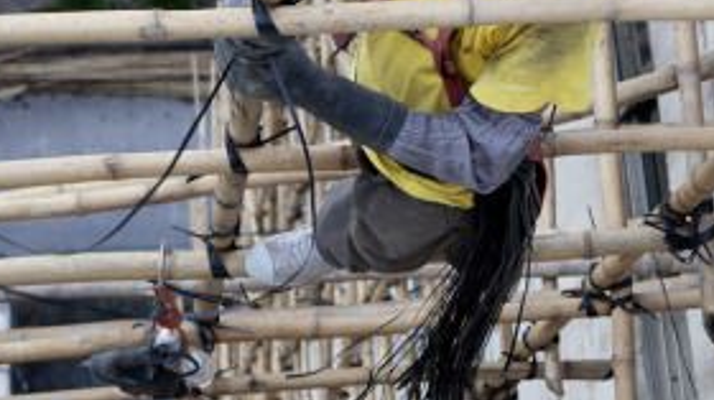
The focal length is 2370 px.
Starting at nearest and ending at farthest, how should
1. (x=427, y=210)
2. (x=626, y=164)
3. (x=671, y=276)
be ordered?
(x=427, y=210), (x=671, y=276), (x=626, y=164)

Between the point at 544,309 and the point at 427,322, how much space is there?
0.88 metres

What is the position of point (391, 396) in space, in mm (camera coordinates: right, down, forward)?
(114, 651, 7874)

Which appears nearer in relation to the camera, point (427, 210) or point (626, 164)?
point (427, 210)

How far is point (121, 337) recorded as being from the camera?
5.59 m

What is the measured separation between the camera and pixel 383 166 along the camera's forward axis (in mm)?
4593

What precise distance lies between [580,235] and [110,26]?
1.63 meters

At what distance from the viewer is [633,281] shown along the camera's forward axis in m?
5.89

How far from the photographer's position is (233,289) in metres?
5.50

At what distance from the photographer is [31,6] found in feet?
57.8

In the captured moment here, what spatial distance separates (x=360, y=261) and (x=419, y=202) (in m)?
0.27

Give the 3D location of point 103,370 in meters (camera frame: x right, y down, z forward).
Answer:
(-0.58, 0.39, 5.42)

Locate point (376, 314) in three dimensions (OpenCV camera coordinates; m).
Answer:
(0.04, 0.27, 5.56)

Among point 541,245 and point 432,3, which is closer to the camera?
point 432,3

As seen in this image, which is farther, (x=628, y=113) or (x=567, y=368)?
(x=628, y=113)

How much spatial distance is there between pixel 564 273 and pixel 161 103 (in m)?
11.1

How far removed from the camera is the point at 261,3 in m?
3.91

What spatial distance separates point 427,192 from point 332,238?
369mm

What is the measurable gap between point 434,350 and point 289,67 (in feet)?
3.50

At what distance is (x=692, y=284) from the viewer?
582 centimetres

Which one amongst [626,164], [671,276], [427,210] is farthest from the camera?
[626,164]

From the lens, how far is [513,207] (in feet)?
15.2

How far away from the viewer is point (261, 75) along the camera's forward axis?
4100mm
